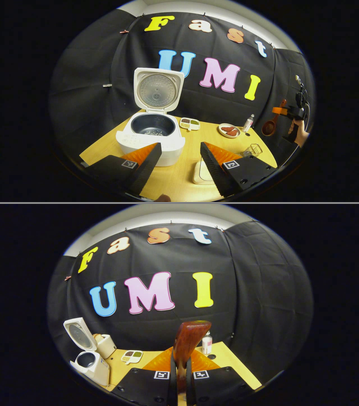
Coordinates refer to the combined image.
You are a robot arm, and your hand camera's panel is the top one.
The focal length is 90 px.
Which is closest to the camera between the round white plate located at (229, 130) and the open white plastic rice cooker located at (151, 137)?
The open white plastic rice cooker.
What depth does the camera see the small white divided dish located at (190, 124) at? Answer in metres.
0.672 metres.
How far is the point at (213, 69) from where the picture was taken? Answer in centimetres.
69.4 centimetres.
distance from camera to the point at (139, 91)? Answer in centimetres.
41.5 centimetres.
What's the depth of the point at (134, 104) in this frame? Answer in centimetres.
83.6 centimetres.
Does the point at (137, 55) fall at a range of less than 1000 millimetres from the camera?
Yep.
